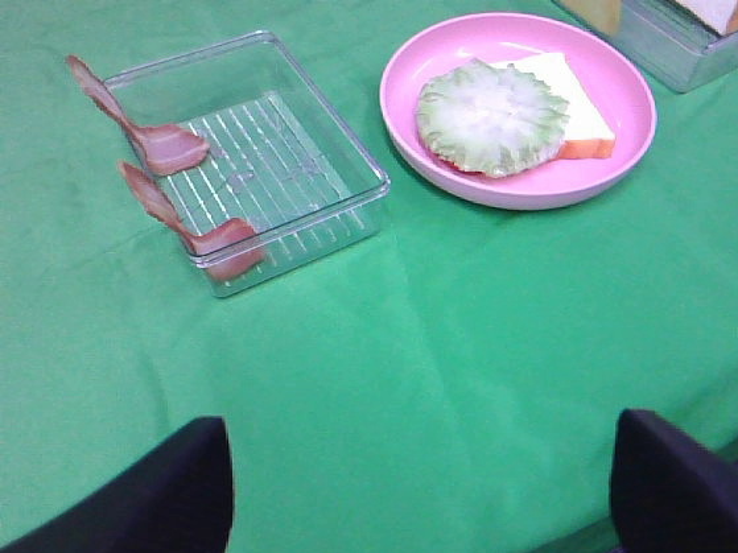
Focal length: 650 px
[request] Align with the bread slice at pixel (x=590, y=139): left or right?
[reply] Right
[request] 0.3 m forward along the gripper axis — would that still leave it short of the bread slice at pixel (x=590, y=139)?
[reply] Yes
